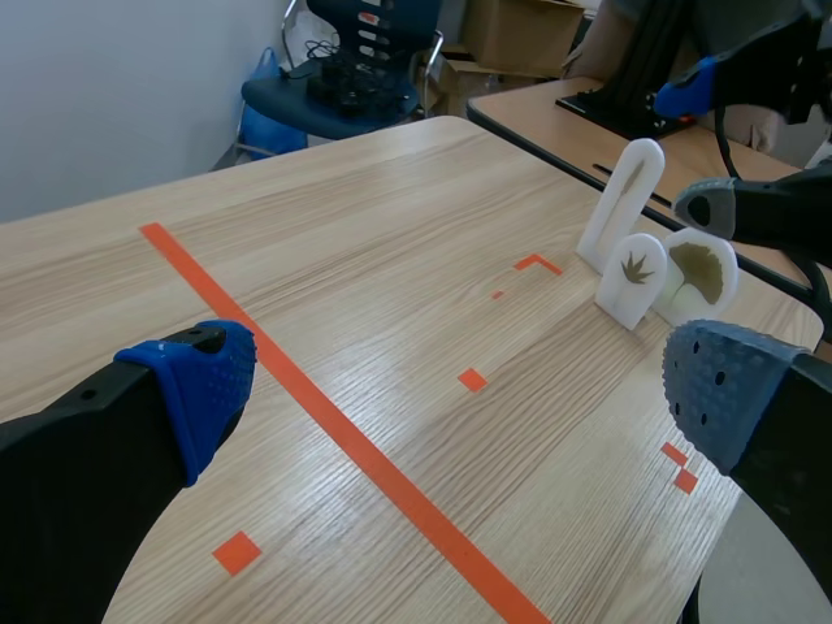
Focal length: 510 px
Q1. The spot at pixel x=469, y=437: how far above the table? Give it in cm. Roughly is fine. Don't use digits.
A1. zero centimetres

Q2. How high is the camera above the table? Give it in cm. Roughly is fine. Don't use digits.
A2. thirty-one centimetres

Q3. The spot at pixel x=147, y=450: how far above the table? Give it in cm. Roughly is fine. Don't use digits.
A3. twenty-four centimetres

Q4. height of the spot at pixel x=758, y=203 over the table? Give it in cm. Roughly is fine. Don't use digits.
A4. twenty-three centimetres

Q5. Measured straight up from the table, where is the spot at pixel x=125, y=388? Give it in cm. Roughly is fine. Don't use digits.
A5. twenty-five centimetres

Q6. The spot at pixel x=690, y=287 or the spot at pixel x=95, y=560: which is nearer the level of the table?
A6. the spot at pixel x=690, y=287

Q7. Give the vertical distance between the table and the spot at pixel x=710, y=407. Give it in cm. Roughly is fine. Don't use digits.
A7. twenty-five centimetres

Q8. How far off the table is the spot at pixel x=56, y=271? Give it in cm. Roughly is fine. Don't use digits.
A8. zero centimetres

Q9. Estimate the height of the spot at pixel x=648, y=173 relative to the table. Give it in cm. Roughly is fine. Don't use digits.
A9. twelve centimetres

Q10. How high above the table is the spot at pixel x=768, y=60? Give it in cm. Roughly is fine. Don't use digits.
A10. twenty-six centimetres

